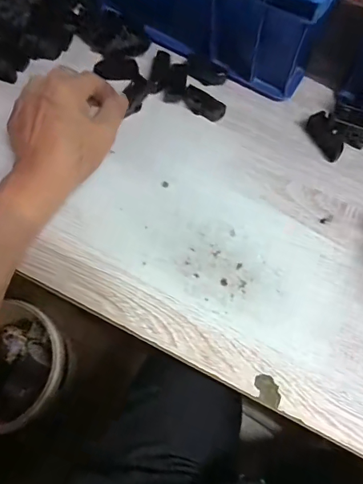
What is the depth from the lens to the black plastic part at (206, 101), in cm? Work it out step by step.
Edges: (183, 94), (224, 115)
Actual size across the view: about 4.8 cm
Size in the image = sqrt((224 - 183)^2 + (115 - 94)^2) = 46 px
Focal length: about 400 px
Distance from the camera = focal length * actual size / size in the image = 400 * 4.8 / 46 = 41.7 cm
